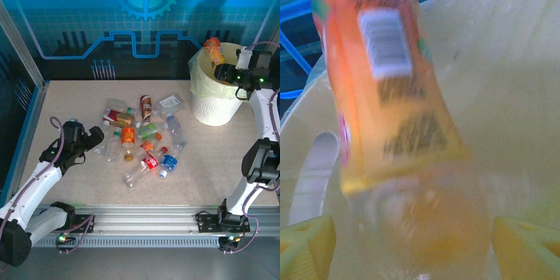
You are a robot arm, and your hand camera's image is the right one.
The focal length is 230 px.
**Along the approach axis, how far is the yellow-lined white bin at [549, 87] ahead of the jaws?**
5.0 in

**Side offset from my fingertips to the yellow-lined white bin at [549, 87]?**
4.6 in right

